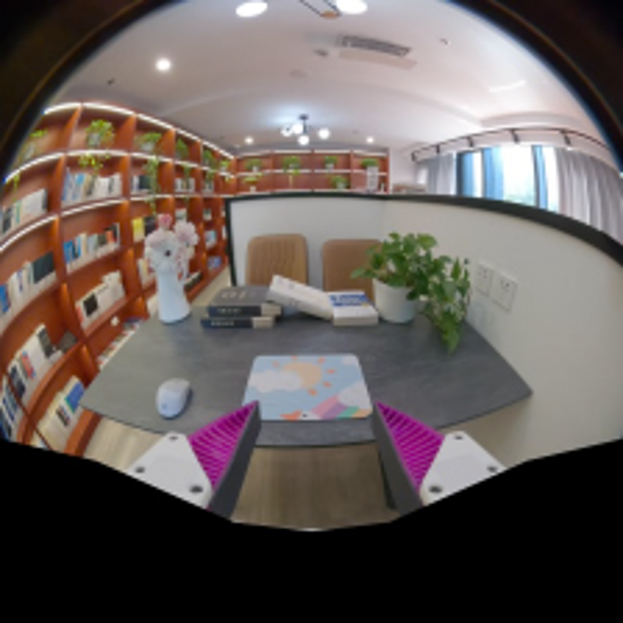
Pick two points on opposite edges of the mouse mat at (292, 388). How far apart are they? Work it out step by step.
Real span: about 25.9 cm
Edges: (245, 390), (365, 385)
Span in the image = sqrt((365 - 245)^2 + (390 - 385)^2) = 120 px
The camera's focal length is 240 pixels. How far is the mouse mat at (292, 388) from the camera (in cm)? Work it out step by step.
Depth = focal length * real span / span in the image = 240 * 25.9 / 120 = 51.8 cm
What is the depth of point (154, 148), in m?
1.59
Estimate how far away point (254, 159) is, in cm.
411.5
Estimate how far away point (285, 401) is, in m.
0.47
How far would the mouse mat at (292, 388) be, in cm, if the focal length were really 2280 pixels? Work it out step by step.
Depth = focal length * real span / span in the image = 2280 * 25.9 / 120 = 492.1 cm
